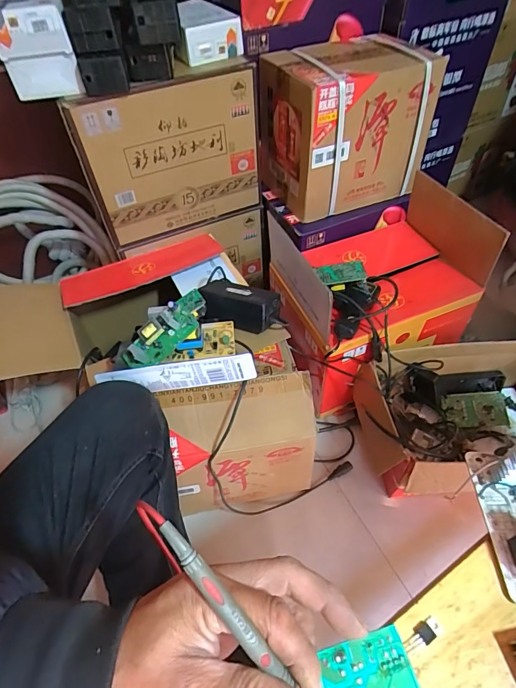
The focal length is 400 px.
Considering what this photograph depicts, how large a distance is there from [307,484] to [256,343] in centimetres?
32.4

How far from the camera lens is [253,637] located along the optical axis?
206 millimetres

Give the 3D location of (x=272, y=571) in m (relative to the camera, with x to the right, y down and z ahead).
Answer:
(0.009, 0.141, 0.247)

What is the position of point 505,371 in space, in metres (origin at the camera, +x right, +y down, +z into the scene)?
(0.566, 0.064, 0.916)

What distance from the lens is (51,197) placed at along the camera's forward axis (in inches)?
44.59

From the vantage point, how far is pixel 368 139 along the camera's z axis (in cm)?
85.1

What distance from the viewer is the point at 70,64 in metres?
0.680

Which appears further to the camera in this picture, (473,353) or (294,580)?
(473,353)

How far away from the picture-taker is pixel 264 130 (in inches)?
37.53

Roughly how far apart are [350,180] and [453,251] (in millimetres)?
281

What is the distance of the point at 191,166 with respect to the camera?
0.891 meters

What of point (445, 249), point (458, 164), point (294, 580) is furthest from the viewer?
point (458, 164)

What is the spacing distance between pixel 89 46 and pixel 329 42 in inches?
19.89

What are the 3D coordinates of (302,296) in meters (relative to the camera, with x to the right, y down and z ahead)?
(0.089, -0.096, 0.800)

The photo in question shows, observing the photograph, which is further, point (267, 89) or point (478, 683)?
point (267, 89)

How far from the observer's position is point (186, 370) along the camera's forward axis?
588 mm

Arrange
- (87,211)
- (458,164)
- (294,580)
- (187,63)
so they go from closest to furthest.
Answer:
1. (294,580)
2. (187,63)
3. (87,211)
4. (458,164)

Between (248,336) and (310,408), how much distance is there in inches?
8.68

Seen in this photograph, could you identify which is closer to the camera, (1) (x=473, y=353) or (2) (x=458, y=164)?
(1) (x=473, y=353)

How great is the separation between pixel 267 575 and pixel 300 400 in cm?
38.9

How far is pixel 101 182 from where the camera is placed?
0.827 m

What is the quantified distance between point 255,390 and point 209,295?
232 mm

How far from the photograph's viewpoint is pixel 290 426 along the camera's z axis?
25.03 inches
